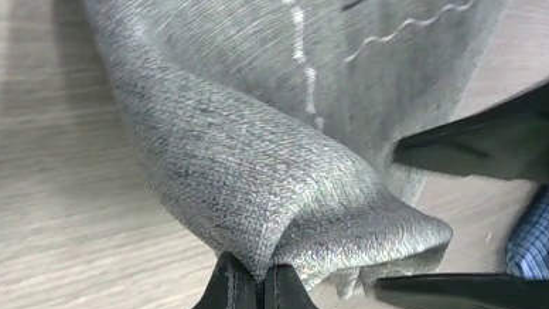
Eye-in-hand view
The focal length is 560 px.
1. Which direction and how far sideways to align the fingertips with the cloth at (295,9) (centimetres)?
1.3 cm right.
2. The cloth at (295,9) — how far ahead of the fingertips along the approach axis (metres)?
0.089 m.
